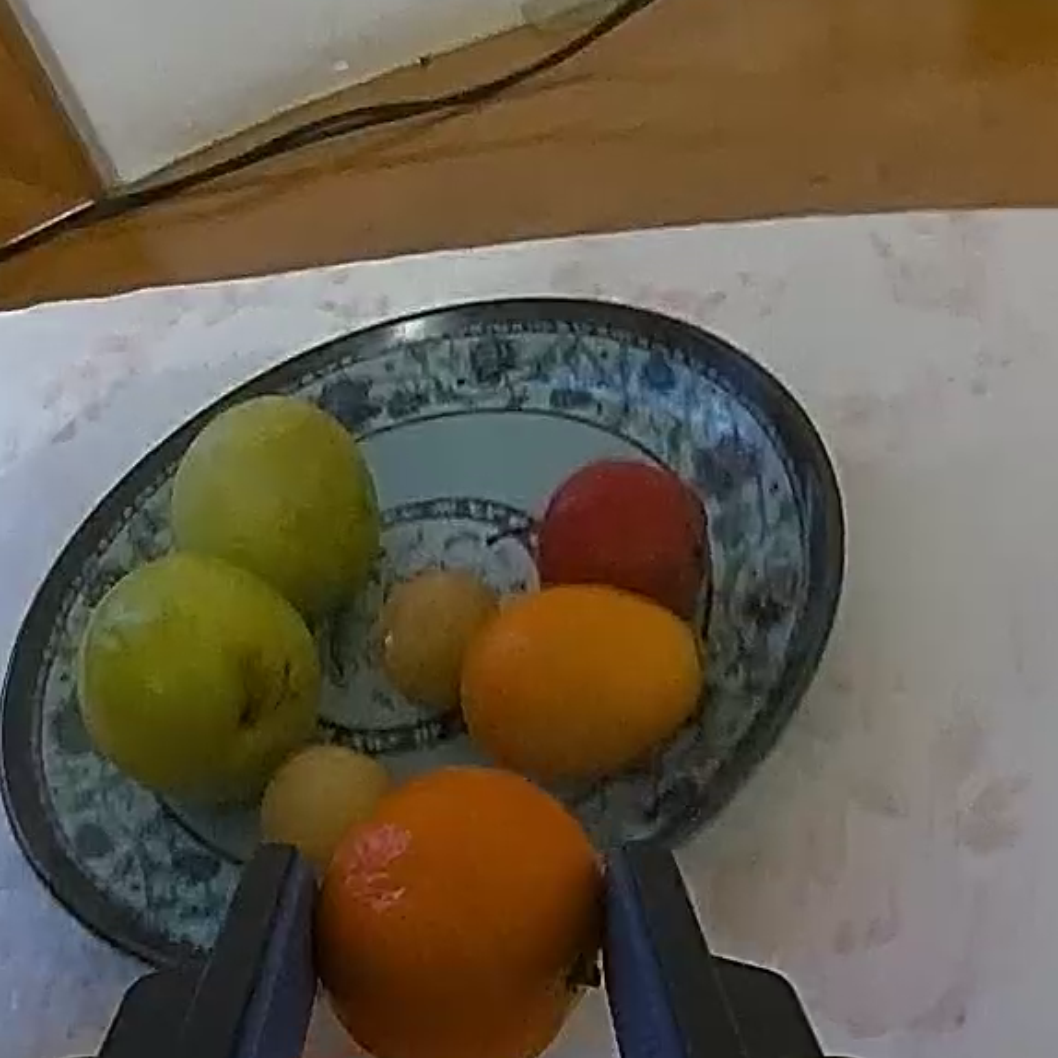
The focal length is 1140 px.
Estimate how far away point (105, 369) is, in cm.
36.9
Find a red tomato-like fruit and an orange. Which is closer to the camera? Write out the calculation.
Red tomato-like fruit: pixel (623, 522), depth ~ 19.2 cm
Orange: pixel (459, 905), depth ~ 11.4 cm
Depths: 11.4 < 19.2
Answer: orange
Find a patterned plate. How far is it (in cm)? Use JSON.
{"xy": [469, 406], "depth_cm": 27.0}
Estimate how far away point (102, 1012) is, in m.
0.191
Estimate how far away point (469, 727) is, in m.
0.189
